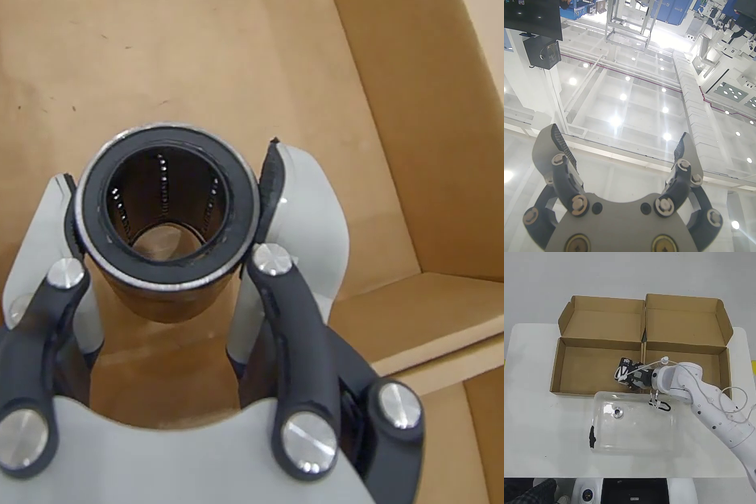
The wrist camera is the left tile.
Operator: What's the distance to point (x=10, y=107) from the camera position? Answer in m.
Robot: About 0.158 m.
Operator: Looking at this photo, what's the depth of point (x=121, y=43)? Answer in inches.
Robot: About 6.7 in.
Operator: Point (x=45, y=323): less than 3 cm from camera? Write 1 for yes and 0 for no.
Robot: 0
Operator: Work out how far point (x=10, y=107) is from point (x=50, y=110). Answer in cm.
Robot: About 1.9 cm.
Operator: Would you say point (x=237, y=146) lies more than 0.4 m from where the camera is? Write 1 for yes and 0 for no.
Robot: 0
